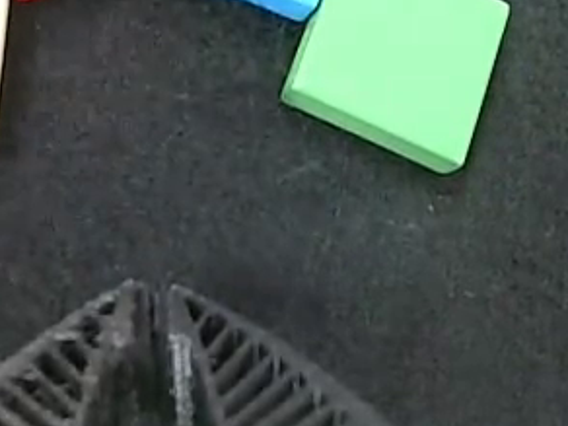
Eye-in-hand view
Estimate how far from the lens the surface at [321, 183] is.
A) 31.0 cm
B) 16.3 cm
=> B
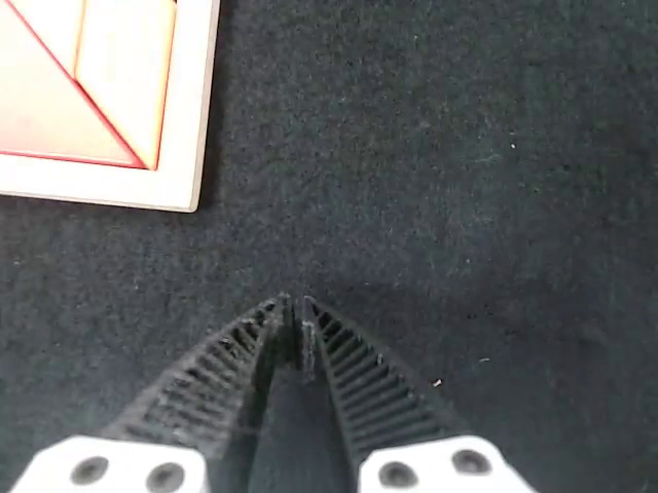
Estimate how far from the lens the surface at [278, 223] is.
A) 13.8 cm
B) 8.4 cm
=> A
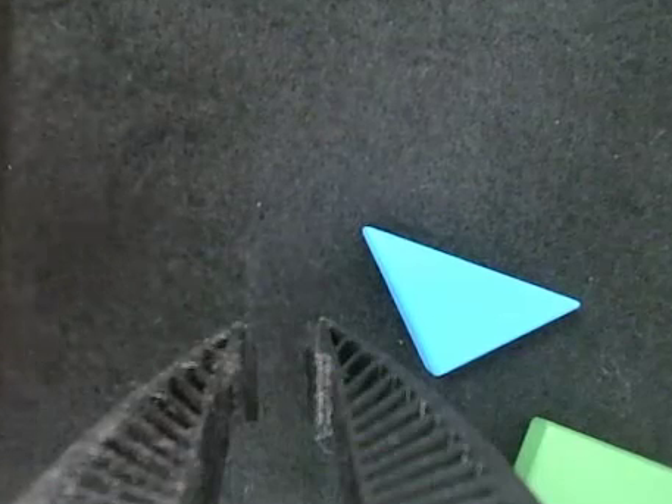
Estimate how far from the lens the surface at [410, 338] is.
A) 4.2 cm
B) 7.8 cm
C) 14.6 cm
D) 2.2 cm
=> C
